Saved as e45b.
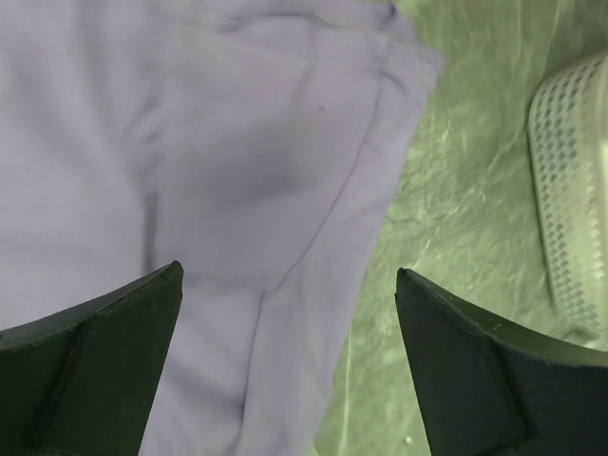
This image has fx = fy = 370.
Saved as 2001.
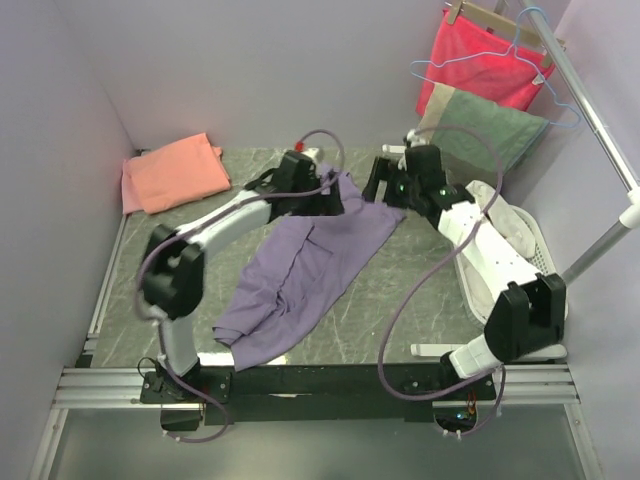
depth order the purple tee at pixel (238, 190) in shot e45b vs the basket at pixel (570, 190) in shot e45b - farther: The basket
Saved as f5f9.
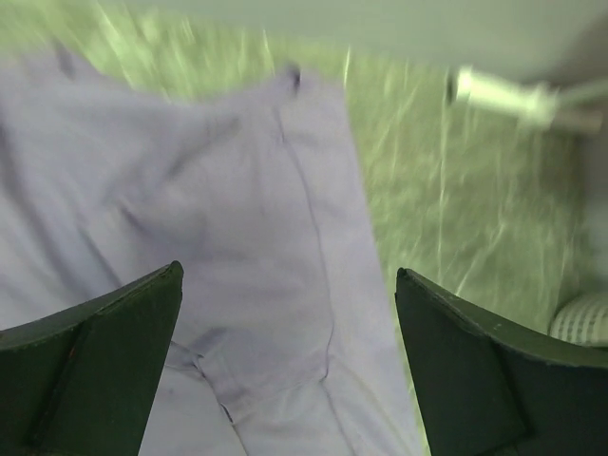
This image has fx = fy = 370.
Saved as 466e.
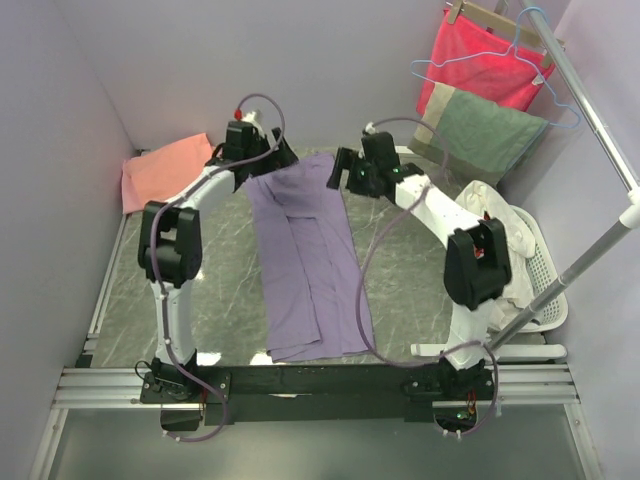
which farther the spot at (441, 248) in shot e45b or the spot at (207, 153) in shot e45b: The spot at (441, 248) in shot e45b
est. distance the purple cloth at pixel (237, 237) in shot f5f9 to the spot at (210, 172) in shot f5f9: 2.1 in
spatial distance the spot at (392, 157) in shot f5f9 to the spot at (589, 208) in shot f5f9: 18.3 in
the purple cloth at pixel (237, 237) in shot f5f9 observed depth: 11.2 in
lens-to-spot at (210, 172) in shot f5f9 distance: 10.9 in
